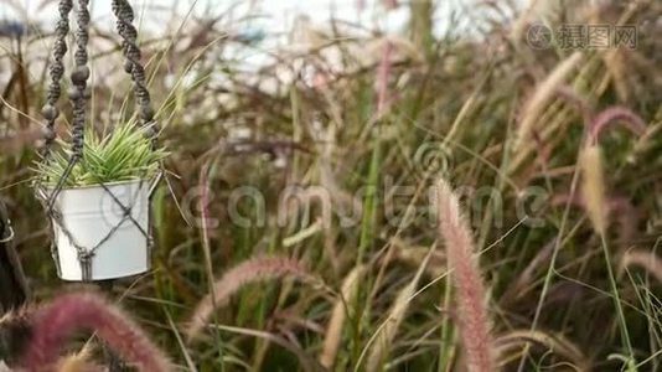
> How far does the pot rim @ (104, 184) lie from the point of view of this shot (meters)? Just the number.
2.183
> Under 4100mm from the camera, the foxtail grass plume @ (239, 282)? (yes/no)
yes
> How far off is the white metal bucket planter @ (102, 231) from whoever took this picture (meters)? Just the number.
2.191
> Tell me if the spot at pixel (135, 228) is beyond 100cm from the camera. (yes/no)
yes
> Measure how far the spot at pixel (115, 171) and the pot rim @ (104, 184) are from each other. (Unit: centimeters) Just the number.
4.7
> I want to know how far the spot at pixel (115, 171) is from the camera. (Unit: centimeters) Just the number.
222.7
